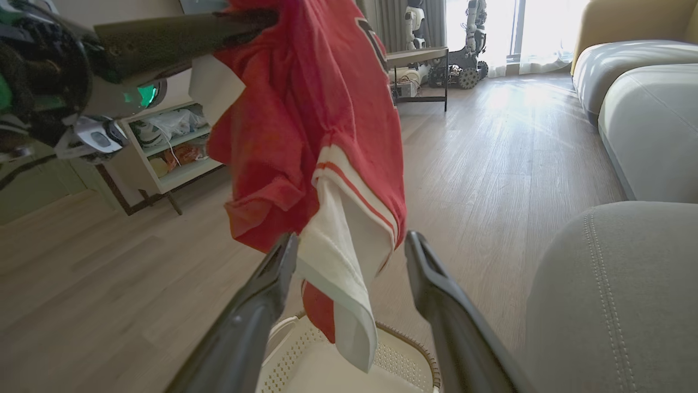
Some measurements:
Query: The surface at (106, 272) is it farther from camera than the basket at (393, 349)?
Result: yes
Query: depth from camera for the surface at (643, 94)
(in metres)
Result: 0.880
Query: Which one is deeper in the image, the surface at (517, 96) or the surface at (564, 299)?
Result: surface at (517, 96)
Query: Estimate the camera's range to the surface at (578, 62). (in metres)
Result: 2.012
